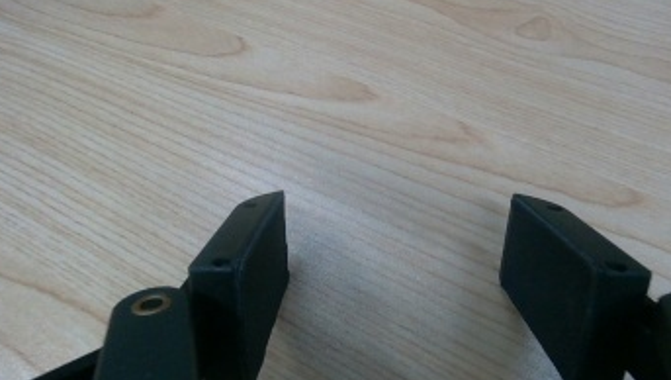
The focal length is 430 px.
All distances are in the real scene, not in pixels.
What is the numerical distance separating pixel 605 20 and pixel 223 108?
0.14 meters

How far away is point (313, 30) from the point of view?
0.16m

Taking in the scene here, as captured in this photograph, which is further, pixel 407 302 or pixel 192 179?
pixel 192 179

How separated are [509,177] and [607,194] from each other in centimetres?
2.8

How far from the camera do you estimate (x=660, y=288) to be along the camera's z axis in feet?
0.34

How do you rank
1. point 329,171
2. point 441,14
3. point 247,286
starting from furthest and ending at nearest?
point 441,14 > point 329,171 > point 247,286

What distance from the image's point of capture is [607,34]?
0.498ft

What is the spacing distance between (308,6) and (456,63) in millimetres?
61

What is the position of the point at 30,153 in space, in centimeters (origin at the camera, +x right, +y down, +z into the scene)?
(-9.3, -1.1, 13.4)

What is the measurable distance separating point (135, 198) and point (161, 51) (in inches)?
2.38

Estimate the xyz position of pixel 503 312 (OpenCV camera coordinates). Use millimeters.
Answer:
(41, 30, 102)

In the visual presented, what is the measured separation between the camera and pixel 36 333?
105 millimetres

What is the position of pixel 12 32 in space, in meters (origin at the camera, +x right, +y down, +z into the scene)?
(-0.119, -0.058, 0.164)

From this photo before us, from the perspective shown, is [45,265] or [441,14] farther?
[441,14]

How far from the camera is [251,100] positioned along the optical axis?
0.463 feet

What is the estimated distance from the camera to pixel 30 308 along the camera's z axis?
0.354 feet

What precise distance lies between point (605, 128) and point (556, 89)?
20mm

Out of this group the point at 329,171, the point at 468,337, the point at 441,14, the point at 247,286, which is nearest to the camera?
the point at 247,286

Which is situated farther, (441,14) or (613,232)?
(441,14)

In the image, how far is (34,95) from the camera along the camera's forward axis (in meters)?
0.15

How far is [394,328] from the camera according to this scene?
3.97 inches

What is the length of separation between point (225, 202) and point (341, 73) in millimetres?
60

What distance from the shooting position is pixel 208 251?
7.2 centimetres
